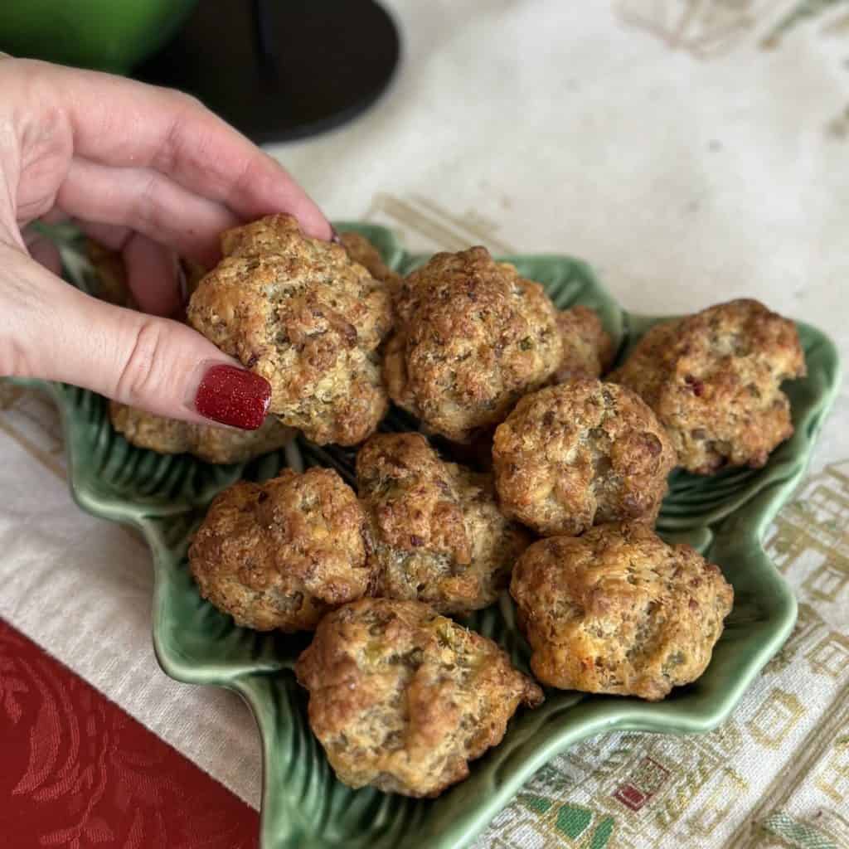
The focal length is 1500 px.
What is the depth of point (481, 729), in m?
0.293
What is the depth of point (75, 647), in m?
0.343
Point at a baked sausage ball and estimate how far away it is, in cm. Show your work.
Location: (408, 696)
Edges: (295, 670), (535, 705)
Apparent size = sqrt((535 - 295)**2 + (705 - 670)**2) = 243 px
True size ~ 4.7 cm
Distance from the camera = focal length * true size / apparent size = 1500 * 4.7 / 243 = 29.0 cm
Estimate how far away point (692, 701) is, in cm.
30.3
